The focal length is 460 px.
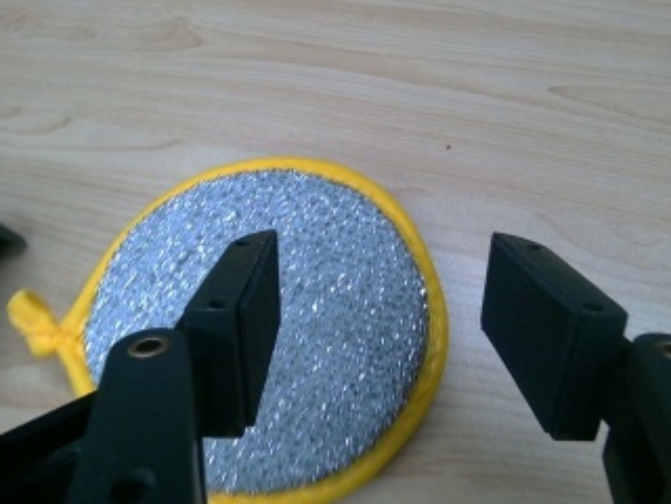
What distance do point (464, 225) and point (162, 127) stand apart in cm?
14.6

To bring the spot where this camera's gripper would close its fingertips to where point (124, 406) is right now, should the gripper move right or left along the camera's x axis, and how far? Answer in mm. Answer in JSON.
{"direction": "left", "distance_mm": 37}

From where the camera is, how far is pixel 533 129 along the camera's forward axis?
18.4cm

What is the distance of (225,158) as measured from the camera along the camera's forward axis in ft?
0.66

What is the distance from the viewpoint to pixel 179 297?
0.14 meters

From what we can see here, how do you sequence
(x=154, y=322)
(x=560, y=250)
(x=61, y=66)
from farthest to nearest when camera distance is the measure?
(x=61, y=66) → (x=560, y=250) → (x=154, y=322)

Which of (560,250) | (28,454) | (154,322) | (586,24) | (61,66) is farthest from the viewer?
(61,66)

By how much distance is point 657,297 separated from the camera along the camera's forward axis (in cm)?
14.9

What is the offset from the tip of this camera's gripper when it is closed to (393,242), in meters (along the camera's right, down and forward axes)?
(0.007, -0.009, 0.034)

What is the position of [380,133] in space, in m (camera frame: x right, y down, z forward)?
(0.019, -0.051, 0.195)

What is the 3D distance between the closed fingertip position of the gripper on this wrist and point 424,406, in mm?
46

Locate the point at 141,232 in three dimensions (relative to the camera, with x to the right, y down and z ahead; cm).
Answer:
(-6.5, -0.7, 15.4)

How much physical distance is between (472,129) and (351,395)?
12.2 cm

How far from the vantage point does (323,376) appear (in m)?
0.13

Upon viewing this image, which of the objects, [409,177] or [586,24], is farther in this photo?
[586,24]

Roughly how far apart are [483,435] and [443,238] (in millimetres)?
69

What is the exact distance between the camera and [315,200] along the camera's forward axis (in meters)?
0.15

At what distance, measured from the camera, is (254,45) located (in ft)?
0.76

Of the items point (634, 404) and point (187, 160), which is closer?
point (634, 404)

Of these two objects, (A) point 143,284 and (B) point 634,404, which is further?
(A) point 143,284

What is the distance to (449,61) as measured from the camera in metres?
0.21

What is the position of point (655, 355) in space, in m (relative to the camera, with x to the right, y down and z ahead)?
(0.047, 0.015, 0.065)

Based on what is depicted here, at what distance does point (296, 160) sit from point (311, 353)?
81 mm

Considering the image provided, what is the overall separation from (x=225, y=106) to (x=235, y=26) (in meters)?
0.06

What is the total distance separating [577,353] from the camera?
0.07 m

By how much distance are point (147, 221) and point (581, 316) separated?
0.14 meters

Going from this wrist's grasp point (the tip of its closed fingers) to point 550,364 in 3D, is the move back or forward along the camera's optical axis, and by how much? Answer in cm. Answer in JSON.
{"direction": "back", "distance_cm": 3.6}
